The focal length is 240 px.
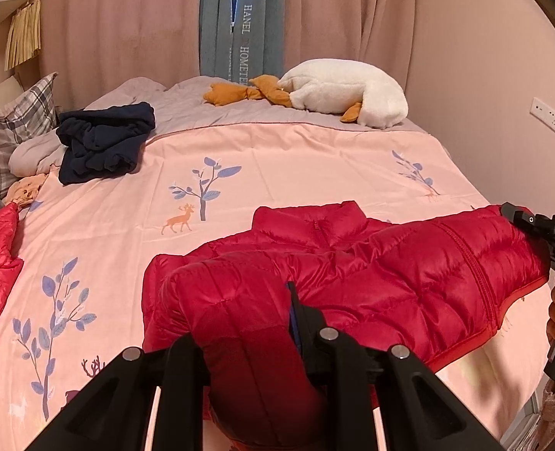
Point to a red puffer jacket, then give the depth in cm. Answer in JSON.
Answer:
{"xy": [365, 272], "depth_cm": 13.2}

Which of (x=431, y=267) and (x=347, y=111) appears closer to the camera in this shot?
(x=431, y=267)

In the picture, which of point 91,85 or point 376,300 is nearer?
point 376,300

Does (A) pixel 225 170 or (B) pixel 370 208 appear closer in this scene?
(B) pixel 370 208

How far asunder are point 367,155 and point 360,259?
60.8 cm

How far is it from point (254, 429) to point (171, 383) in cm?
2.7

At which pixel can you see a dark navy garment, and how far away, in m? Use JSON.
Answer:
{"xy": [103, 146], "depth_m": 0.444}

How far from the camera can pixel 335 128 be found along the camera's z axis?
2.150ft

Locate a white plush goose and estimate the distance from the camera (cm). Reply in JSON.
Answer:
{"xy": [342, 92], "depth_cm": 69.0}

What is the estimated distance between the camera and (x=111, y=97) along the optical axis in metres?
0.798

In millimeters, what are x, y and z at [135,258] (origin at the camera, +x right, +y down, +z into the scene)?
(-229, 53, 329)

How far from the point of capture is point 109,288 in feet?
0.925

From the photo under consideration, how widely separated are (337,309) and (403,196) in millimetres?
494

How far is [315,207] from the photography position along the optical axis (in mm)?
424

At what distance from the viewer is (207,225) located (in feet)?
1.308

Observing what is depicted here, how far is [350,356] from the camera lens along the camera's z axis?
65 mm

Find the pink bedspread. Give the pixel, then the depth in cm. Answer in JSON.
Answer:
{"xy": [269, 165], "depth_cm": 56.7}

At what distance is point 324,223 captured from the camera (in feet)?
1.282

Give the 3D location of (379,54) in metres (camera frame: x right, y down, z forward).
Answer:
(0.647, -1.058, 1.078)

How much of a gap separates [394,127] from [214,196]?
2.327 ft

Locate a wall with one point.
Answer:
(518, 77)

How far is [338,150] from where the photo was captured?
643 millimetres
